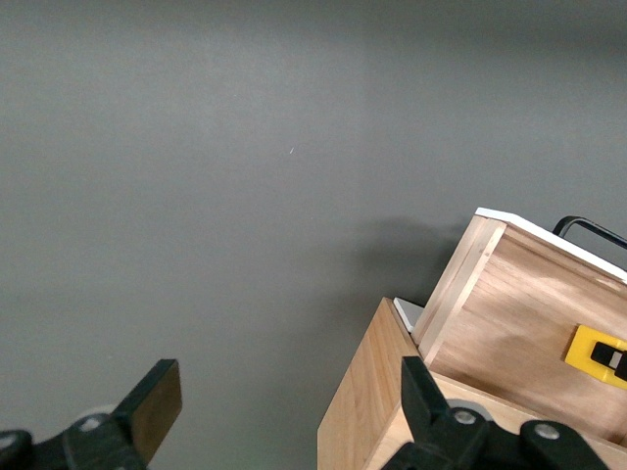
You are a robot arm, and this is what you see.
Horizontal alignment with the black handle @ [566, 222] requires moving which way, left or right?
Right
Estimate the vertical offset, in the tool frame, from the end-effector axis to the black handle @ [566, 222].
Up: 2.3 in
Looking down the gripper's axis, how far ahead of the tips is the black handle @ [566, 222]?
9.9 in
